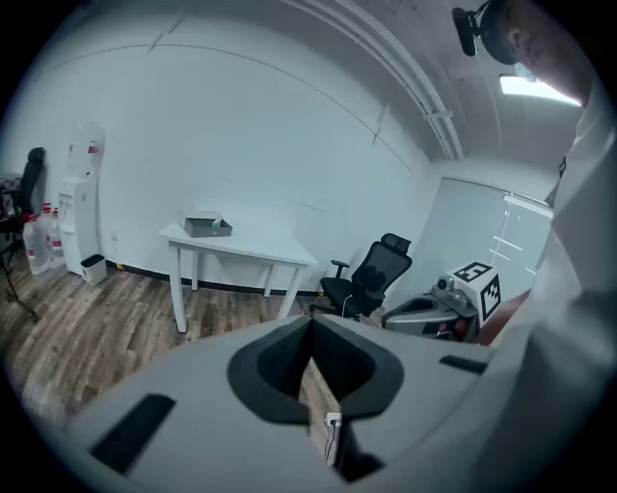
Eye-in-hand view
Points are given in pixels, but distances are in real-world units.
Could you work out the distance between point (304, 142) and point (336, 126)?
0.376 m.

Please tell me the depth of point (185, 284) as seen from the camera.
1.138 m.

Let me know the depth of point (336, 126).
1.112 m.

Give the depth of point (404, 211) relative to the camera.
1.904 m.

i need the depth for point (195, 289)
1.142 m.

What's the range from the camera to point (304, 142)?
1.082 m.

